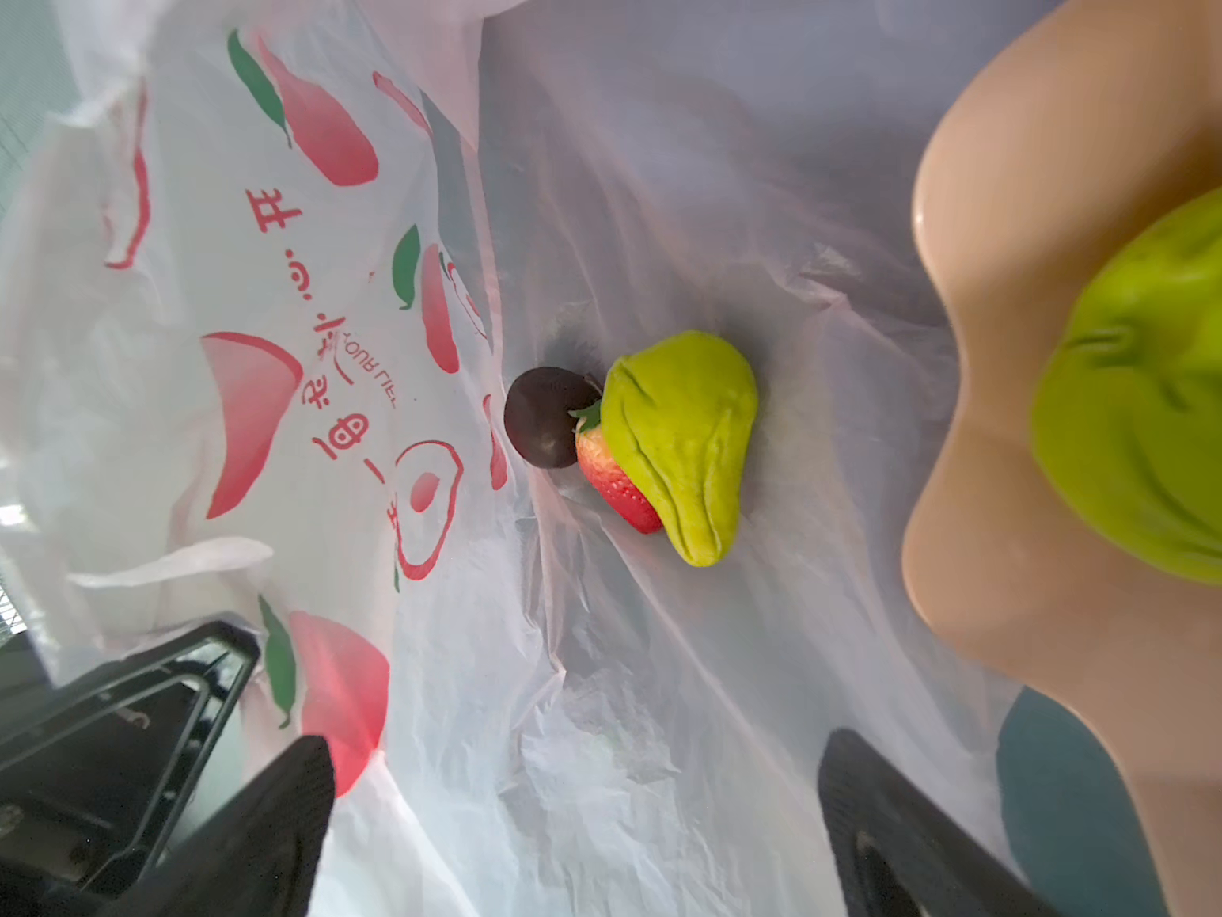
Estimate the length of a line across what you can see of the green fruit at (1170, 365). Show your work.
Real span ≈ 5.8 cm
Opposite edges: (1170, 214), (1170, 572)
Span in the image = 572 − 214 = 358 px
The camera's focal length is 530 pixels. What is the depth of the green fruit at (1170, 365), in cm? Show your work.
Distance from the camera = focal length × real span ÷ span in the image = 530 × 5.8 ÷ 358 = 8.6 cm
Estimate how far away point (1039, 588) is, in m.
0.13
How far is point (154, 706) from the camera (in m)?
0.14
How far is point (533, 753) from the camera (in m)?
0.35
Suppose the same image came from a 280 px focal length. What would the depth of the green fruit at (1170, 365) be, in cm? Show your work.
Distance from the camera = focal length × real span ÷ span in the image = 280 × 5.8 ÷ 358 = 4.5 cm
